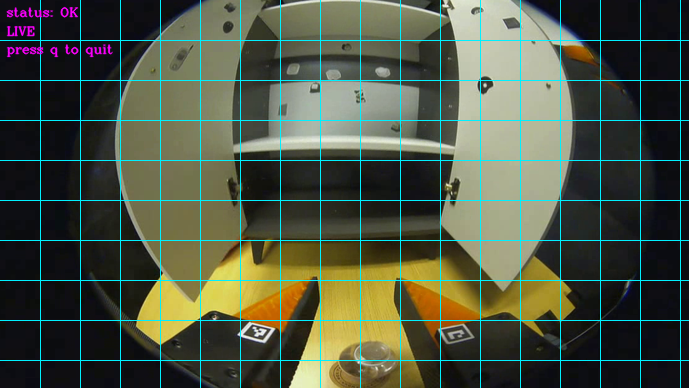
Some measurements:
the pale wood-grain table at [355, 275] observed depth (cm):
39
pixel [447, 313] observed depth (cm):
8
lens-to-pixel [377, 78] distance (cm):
50
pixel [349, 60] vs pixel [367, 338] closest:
pixel [367, 338]
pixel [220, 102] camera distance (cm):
25
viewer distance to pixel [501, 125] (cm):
21
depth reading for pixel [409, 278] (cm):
37
